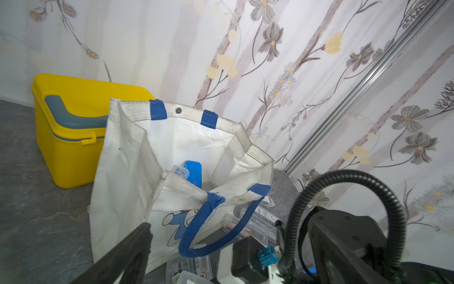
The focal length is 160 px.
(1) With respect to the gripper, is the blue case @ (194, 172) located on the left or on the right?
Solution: left
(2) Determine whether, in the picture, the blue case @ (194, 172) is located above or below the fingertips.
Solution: above
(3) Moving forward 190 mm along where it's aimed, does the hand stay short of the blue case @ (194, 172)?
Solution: yes
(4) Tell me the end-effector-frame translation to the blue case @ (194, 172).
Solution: 93 mm to the left, then 162 mm down, then 264 mm forward
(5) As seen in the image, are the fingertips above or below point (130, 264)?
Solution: above
